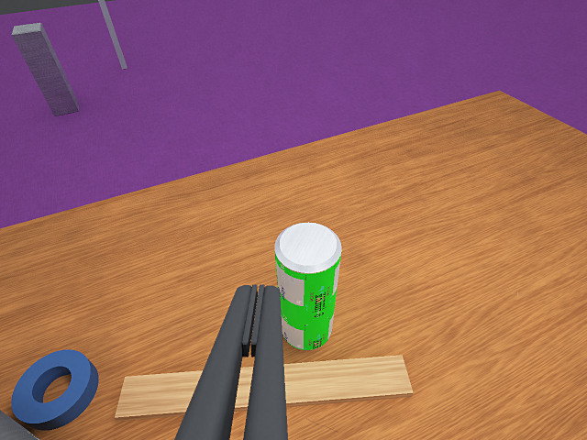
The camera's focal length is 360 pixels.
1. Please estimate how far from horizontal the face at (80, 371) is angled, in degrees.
0
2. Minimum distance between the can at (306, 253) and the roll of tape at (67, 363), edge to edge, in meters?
0.18
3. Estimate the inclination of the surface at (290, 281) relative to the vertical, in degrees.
0
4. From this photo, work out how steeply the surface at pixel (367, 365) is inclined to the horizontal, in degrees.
0
